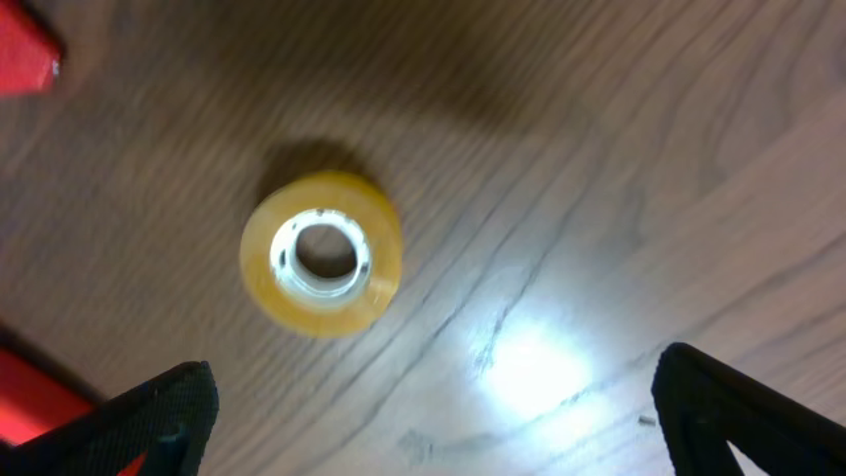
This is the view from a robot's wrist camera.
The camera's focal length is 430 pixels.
Operator: Measured horizontally, which is nearer the right border of the photo: the tape @ (321, 306) or the red utility knife @ (31, 53)?
Robot: the tape
Operator: Suppose the image is cut in two down the middle and only the right piece is saved. Is the red utility knife @ (31, 53) in the saved piece?
Robot: no
Operator: In standard image coordinates, where y grows downward, which of the red utility knife @ (31, 53) or the tape @ (321, 306) has the larger y value?
Robot: the tape
